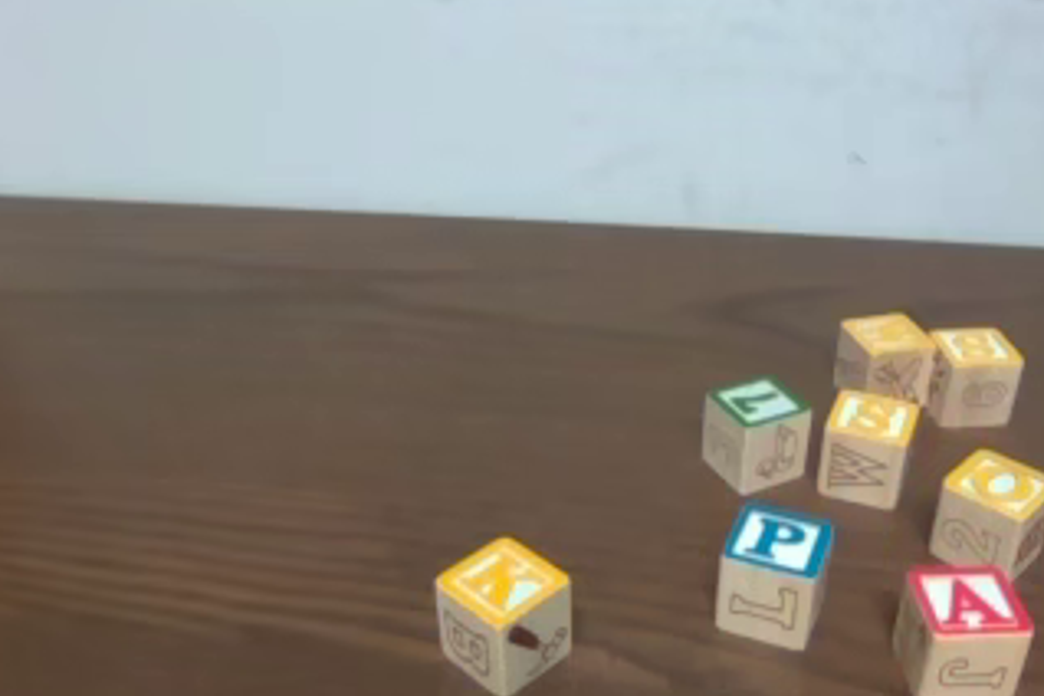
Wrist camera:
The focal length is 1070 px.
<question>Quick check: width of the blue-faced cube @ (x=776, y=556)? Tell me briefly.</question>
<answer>Around 1.2 in across.</answer>
